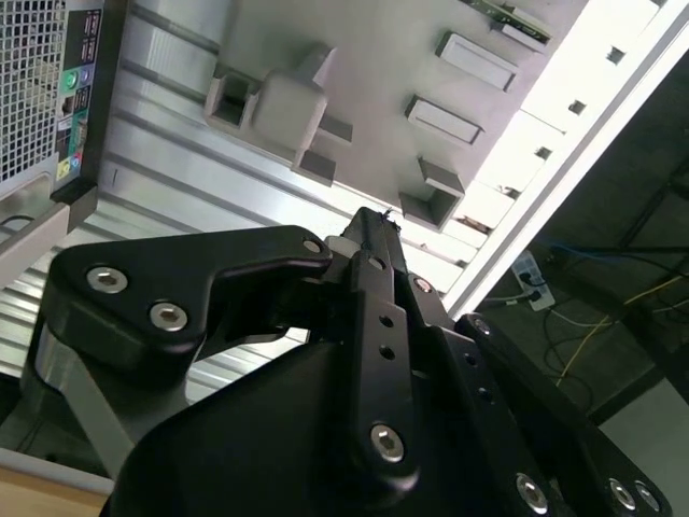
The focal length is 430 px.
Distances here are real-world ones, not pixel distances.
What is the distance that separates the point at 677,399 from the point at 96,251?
1.88m

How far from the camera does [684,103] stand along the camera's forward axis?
1067 mm

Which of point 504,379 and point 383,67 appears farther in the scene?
point 383,67

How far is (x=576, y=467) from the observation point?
0.09 metres

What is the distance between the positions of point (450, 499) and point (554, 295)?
1.49m

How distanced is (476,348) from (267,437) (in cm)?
5.7

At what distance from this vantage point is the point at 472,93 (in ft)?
1.02

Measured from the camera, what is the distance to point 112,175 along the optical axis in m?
0.36

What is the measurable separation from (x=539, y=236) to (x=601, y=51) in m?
1.06

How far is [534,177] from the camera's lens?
353 mm

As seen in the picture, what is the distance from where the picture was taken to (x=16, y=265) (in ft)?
0.92

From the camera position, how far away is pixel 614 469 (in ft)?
0.28

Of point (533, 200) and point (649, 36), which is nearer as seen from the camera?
point (649, 36)

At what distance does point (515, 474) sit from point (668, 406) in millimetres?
1855

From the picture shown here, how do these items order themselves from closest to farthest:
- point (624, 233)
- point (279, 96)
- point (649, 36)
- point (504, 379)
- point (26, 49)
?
point (504, 379)
point (279, 96)
point (26, 49)
point (649, 36)
point (624, 233)

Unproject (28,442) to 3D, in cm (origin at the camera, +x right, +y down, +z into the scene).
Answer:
(-124.1, 73.4, 166.4)

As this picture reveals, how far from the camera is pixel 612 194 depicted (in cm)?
119.5

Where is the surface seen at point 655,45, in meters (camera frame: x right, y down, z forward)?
(0.220, -0.149, 0.298)

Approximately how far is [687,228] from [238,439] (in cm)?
154.2

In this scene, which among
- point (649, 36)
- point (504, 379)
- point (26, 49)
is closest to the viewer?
point (504, 379)

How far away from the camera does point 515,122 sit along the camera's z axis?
330 millimetres

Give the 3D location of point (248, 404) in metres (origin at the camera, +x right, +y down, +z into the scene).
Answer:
(-0.015, 0.023, 0.067)

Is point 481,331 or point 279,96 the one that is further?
point 279,96
